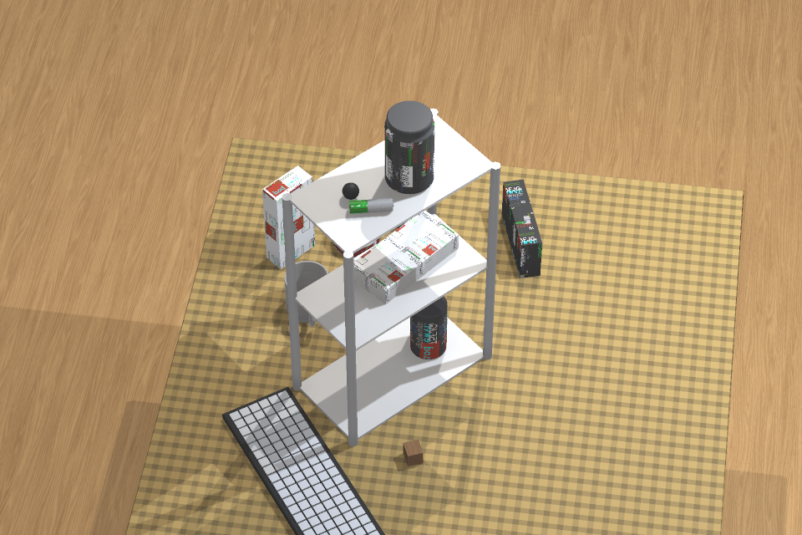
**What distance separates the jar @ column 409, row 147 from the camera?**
Approx. 3.71 m

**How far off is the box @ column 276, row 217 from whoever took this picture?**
Approx. 4.25 m

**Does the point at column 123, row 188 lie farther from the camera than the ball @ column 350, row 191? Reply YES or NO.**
YES

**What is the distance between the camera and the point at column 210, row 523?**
Approx. 3.97 m

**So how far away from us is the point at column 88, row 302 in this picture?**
Approx. 5.26 m

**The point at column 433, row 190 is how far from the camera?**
Approx. 3.80 m

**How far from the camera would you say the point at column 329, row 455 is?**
Approx. 4.05 m

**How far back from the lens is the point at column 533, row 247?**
Approx. 4.27 m

